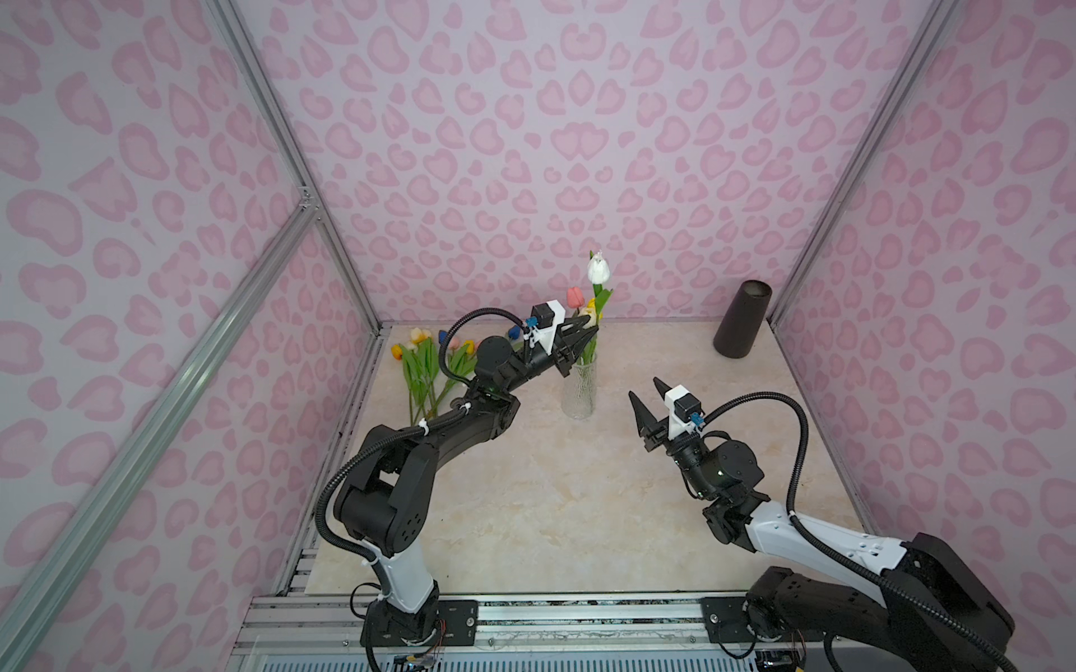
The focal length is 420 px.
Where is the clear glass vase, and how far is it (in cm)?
(579, 397), 101.2 cm
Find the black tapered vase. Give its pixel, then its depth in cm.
(746, 308), 103.4 cm
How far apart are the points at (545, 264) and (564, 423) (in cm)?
42.2
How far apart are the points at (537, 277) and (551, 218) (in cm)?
17.8
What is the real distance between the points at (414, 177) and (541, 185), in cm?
28.1
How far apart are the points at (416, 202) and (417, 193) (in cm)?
2.7
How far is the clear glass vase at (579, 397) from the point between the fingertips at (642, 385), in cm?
29.2
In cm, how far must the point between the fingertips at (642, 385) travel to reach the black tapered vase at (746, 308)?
46.6
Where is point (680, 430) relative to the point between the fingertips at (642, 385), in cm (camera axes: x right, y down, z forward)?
4.6, 6.8, -6.6
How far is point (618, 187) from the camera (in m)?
0.964
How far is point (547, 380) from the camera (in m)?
1.094
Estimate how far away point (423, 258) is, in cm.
109.2
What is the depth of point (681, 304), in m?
1.232
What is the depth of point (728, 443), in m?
0.602
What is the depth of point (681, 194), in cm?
97.6
